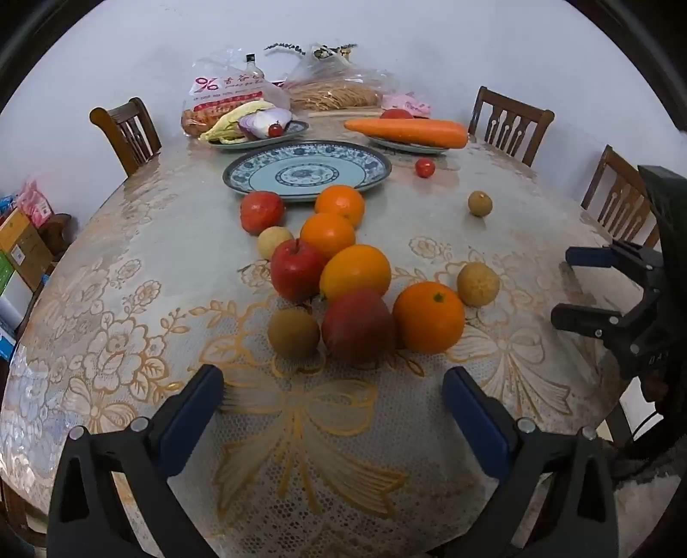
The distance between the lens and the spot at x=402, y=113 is 34.7 centimetres.
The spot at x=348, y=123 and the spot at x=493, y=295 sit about 33.5 centimetres from each other.
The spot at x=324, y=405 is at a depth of 10.7 centimetres.
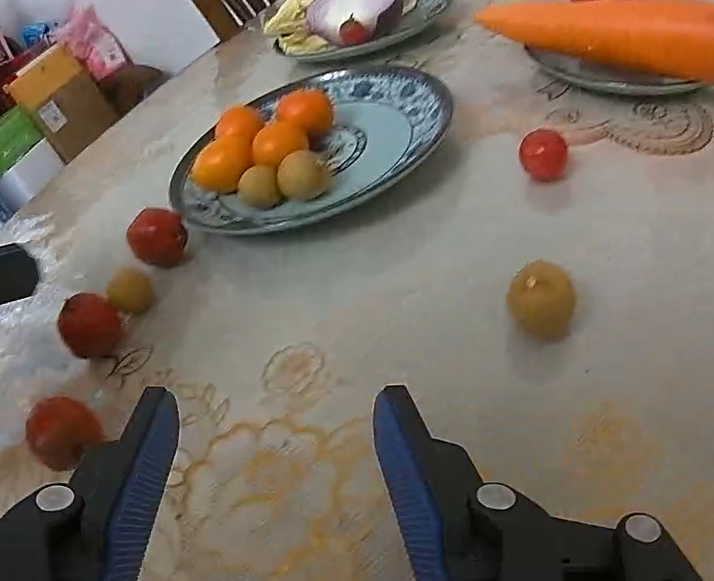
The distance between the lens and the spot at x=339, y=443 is 16.9 centimetres.
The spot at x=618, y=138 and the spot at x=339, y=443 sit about 20.6 centimetres from each other.
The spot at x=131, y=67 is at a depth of 162.0 centimetres.
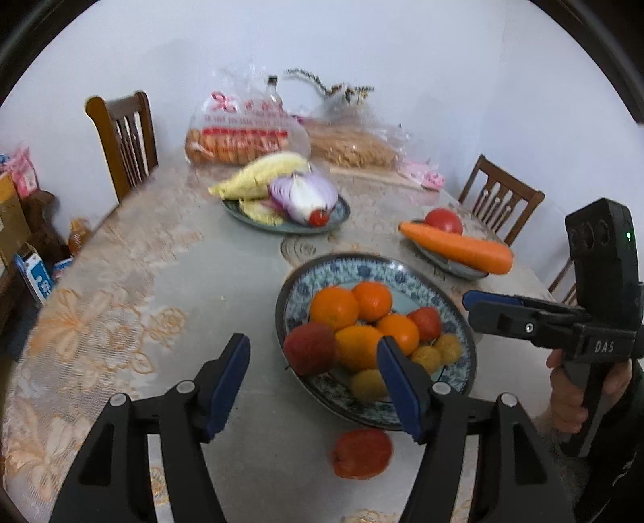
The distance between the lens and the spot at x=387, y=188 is 52.9 centimetres.
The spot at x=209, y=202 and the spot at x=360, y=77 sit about 101.6 centimetres from each other.
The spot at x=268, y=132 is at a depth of 42.0 centimetres.
